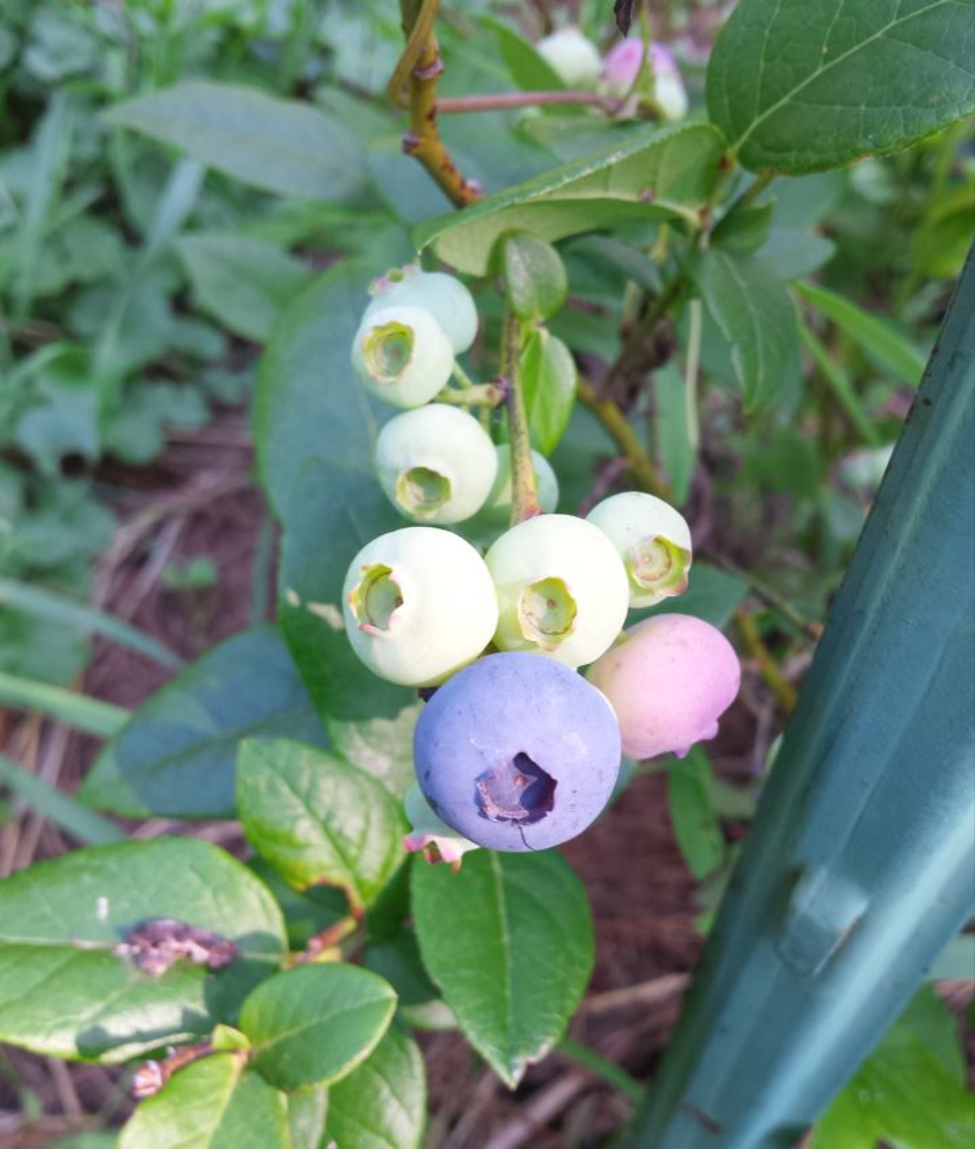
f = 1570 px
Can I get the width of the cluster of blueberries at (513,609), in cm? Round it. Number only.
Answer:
3
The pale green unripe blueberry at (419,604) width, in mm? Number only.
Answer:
12
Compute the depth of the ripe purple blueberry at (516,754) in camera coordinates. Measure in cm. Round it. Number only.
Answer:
12
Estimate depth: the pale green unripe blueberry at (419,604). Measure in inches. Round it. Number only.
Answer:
5
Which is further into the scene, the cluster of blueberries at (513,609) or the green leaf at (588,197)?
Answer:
green leaf
